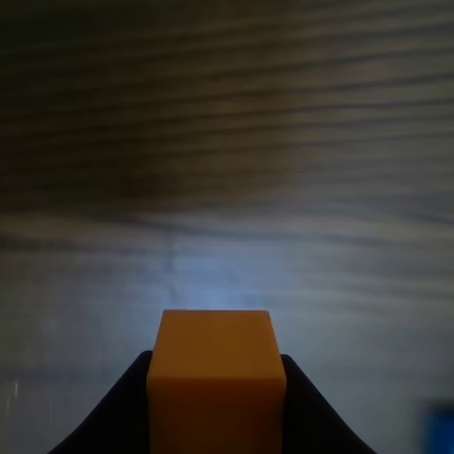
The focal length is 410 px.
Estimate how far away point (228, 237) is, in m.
0.179
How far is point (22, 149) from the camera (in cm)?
16.6
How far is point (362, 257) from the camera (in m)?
0.184
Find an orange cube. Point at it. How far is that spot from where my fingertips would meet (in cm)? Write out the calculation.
Where the fingertips would meet: pixel (211, 379), depth ≈ 9.6 cm
Orange cube: pixel (215, 377), depth ≈ 7.8 cm
Ahead = object depth - fingertip depth = 7.8 - 9.6 = -1.8 cm
Right of the fingertips ≈ 0.1 cm
Down from the fingertips ≈ -0.7 cm
Total distance = √(ahead² + right² + down²) = √((-1.8)² + 0.1² + (-0.7)²) = 1.9 cm
